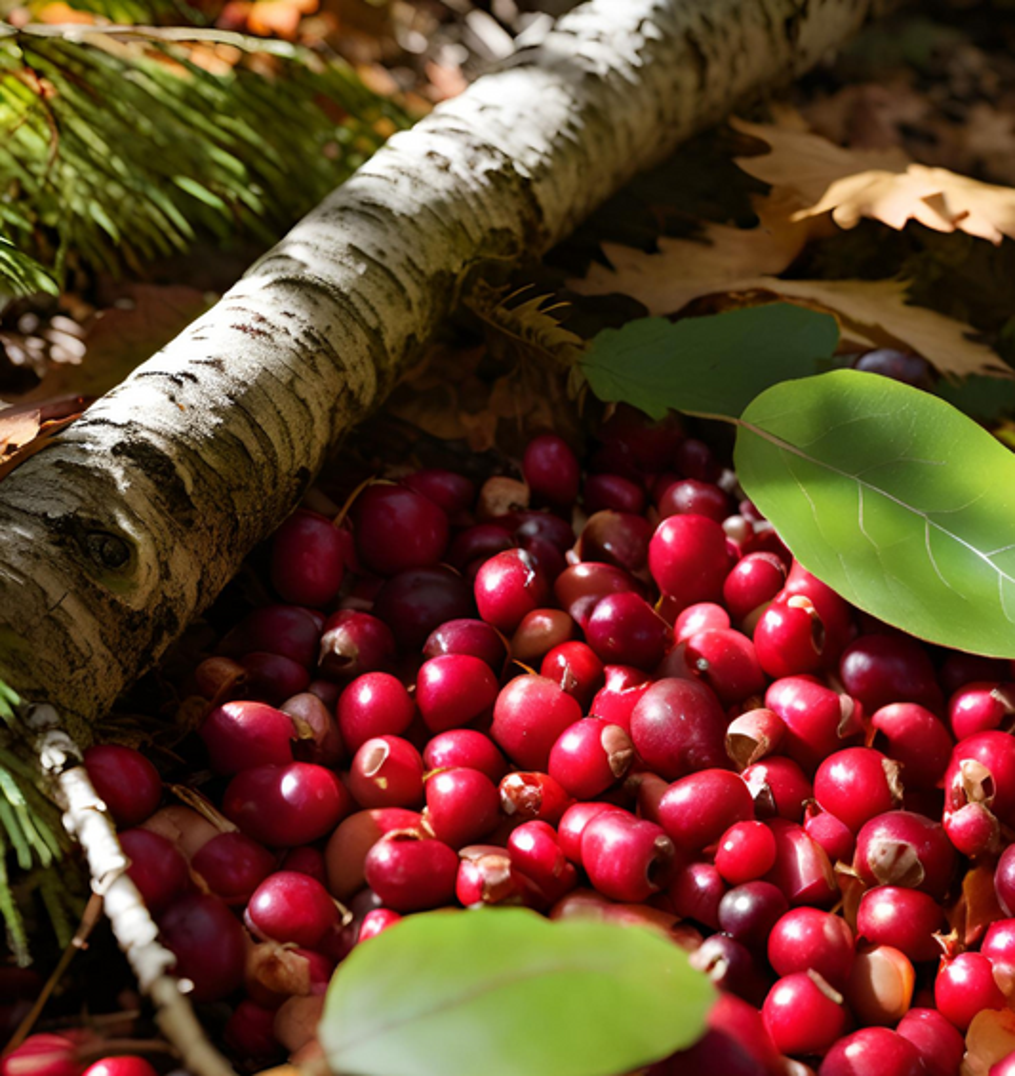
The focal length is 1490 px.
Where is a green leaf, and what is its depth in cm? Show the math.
Location: (709, 358)
Edges: (585, 376), (836, 339)
Apparent span = sqrt((836 - 585)^2 + (376 - 339)^2) = 254 px
Actual span ≈ 4.2 cm
Depth = focal length * actual span / apparent span = 1490 * 4.2 / 254 = 24.6 cm
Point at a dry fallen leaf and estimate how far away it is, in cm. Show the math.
Location: (703, 259)
Edges: (574, 290), (821, 225)
Apparent span = sqrt((821 - 574)^2 + (290 - 225)^2) = 255 px
Actual span ≈ 4.9 cm
Depth = focal length * actual span / apparent span = 1490 * 4.9 / 255 = 28.6 cm
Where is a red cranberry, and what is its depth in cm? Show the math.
Location: (286, 802)
Edges: (223, 804), (351, 802)
Apparent span = sqrt((351 - 223)^2 + (804 - 802)^2) = 128 px
Actual span ≈ 1.7 cm
Depth = focal length * actual span / apparent span = 1490 * 1.7 / 128 = 19.8 cm
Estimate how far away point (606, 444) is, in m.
0.259
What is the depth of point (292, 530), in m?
0.233
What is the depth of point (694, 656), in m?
0.224
